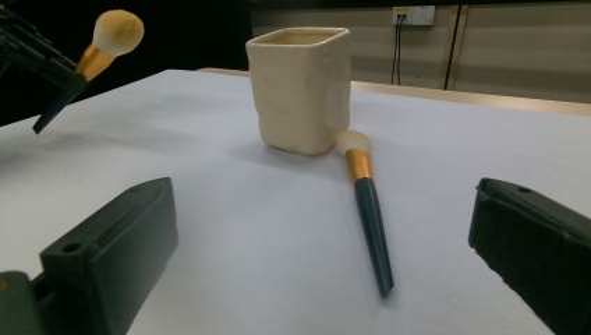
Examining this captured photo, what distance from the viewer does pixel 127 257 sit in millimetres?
66

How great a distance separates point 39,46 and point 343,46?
0.35 meters

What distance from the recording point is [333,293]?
176 mm

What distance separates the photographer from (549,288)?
65 mm

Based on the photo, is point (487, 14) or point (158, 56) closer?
point (158, 56)

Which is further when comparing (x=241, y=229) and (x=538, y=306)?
(x=241, y=229)

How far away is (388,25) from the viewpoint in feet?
4.55

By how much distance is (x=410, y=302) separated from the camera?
16.6cm

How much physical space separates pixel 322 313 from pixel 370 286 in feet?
0.11

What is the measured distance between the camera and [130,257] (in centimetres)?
6.6

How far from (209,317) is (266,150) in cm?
18.8

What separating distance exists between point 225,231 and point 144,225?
0.16m

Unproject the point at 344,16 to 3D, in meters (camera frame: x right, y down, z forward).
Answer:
(0.241, -0.726, 1.453)

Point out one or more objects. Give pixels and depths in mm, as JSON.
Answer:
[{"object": "cup", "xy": [300, 87], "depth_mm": 263}]

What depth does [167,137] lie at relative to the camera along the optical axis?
1.234 ft

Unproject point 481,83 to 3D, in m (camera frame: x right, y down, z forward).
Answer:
(0.827, -0.371, 1.334)

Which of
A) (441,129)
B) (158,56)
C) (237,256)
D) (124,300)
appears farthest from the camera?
(158,56)

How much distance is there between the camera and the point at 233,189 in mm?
273
